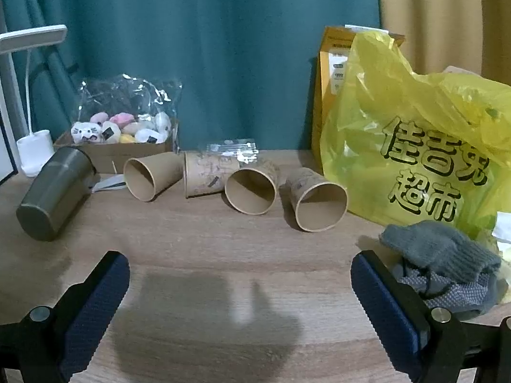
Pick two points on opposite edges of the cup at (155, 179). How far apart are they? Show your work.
Physical size ≈ 6.2 cm
Edge pixels: (151, 155), (158, 193)
Size in pixels = √((158 − 151)² + (193 − 155)²) = 39 px
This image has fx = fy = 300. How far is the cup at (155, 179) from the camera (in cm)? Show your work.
Distance from the camera = focal length × physical size ÷ size in pixels = 300 × 6.2 ÷ 39 = 47.7 cm
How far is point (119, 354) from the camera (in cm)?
21.7
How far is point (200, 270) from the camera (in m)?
0.32
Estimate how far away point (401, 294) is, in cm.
7.6
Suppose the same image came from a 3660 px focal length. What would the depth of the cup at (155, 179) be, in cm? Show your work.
Distance from the camera = focal length × physical size ÷ size in pixels = 3660 × 6.2 ÷ 39 = 581.8 cm
